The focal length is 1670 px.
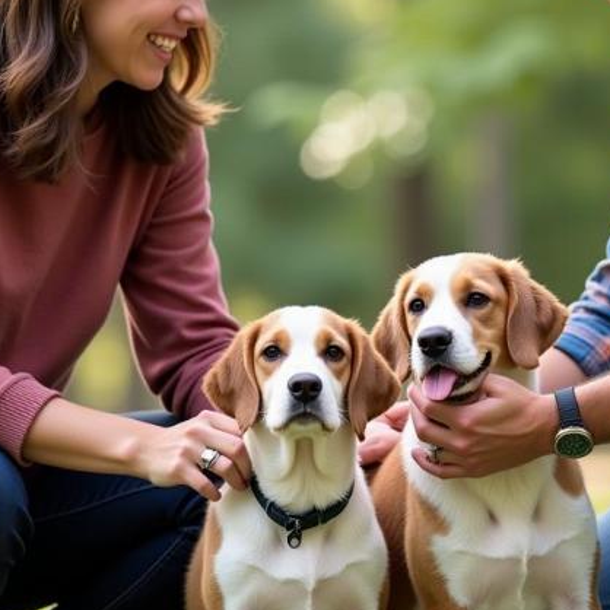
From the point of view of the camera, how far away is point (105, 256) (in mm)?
4704

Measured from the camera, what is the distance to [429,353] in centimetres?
414

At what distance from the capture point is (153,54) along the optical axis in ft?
15.0

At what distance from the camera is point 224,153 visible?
70.9 ft

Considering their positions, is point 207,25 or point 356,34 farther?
point 356,34

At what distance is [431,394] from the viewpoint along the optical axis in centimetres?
414

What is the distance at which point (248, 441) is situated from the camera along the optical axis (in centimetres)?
441

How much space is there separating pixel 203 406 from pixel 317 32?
58.7 feet

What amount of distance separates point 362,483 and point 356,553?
261 millimetres

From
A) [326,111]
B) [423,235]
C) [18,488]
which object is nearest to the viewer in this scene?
[18,488]

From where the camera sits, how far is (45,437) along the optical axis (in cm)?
406

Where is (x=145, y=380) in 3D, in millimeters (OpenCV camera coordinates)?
(-473, 222, 5009)

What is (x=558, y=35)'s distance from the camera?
10954 mm

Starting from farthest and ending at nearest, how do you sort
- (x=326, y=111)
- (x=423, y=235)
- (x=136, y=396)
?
(x=136, y=396) > (x=423, y=235) > (x=326, y=111)

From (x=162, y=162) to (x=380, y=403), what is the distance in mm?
1006

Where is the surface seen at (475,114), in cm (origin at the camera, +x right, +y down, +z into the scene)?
(113, -127, 1109)

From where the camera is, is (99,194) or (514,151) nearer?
(99,194)

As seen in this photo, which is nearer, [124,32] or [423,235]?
[124,32]

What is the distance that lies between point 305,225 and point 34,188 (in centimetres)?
1771

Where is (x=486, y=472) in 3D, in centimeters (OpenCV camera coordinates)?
(45, 41, 415)

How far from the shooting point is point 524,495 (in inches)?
169

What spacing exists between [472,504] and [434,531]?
0.39 feet

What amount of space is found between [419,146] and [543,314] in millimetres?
7858
